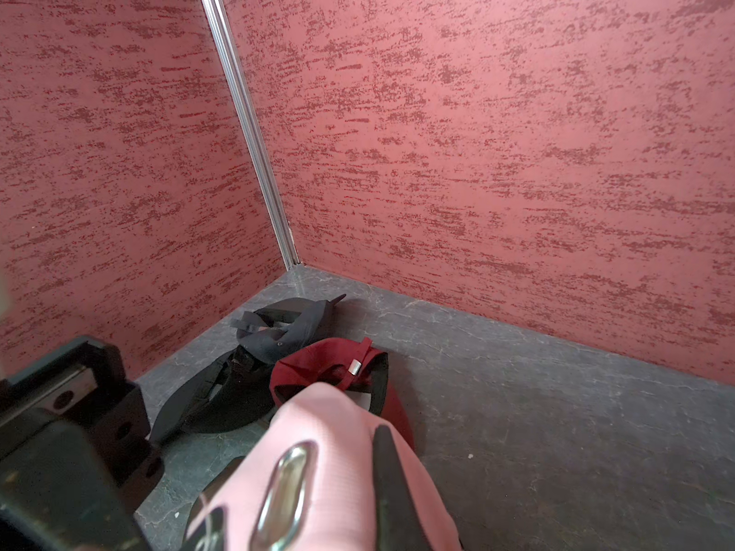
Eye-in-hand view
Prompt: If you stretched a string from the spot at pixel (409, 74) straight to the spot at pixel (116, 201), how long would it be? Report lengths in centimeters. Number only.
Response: 63.1

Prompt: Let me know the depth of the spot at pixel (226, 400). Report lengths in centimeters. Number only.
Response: 47.6

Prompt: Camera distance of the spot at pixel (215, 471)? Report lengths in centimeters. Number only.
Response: 48.8

